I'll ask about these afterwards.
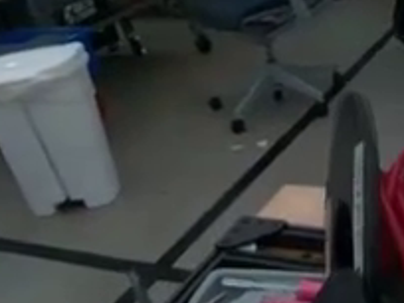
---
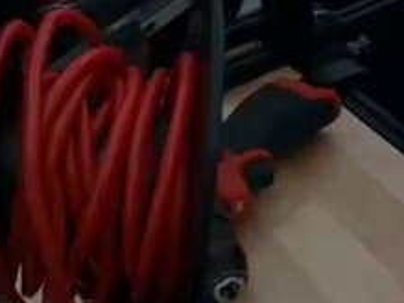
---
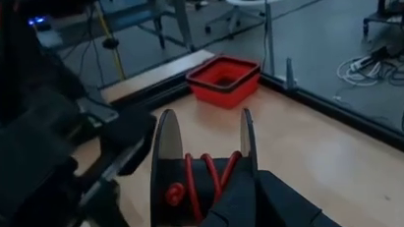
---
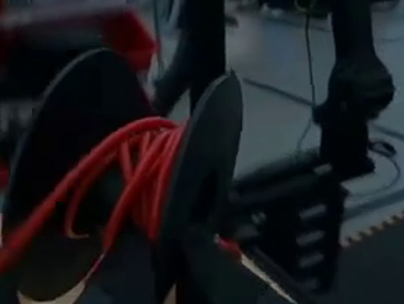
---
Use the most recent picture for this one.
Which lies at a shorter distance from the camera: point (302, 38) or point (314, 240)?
point (314, 240)
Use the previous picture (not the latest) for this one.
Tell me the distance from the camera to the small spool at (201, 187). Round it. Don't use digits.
twelve centimetres
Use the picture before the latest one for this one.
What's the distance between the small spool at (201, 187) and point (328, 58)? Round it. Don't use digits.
two hundred fifty-two centimetres
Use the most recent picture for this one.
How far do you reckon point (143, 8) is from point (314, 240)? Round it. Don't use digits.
one hundred fifty-six centimetres
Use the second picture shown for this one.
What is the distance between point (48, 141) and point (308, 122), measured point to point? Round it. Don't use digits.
thirty-seven centimetres
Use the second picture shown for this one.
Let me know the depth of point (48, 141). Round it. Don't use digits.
ten centimetres
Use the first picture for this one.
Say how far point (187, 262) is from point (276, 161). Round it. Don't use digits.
seventy-one centimetres
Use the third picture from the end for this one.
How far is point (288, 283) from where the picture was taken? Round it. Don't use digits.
thirty-eight centimetres
